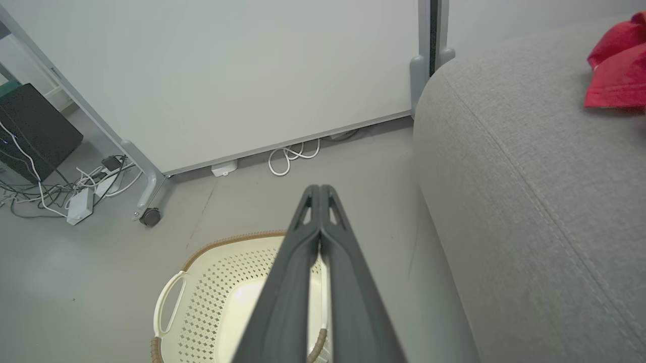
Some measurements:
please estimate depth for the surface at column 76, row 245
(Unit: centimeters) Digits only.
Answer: 89.2
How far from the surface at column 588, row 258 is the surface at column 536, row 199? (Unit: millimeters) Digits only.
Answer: 57
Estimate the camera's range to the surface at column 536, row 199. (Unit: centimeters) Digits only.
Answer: 19.9
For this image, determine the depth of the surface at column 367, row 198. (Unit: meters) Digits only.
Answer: 0.676
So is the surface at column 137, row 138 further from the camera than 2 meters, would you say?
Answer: no
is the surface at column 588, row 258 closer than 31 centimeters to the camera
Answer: yes
